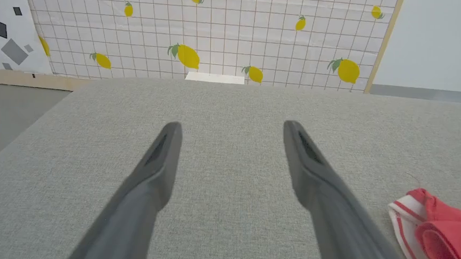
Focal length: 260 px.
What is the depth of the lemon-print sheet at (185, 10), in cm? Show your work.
Physical size ≈ 126.9 cm
Endpoints: (32, 10), (393, 10)
Apparent size = 393 − 32 = 361 px
Depth = focal length × physical size ÷ apparent size = 260 × 126.9 ÷ 361 = 91.4 cm
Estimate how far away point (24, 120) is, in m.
0.973
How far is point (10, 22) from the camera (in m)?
0.975
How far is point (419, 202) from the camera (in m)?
0.218
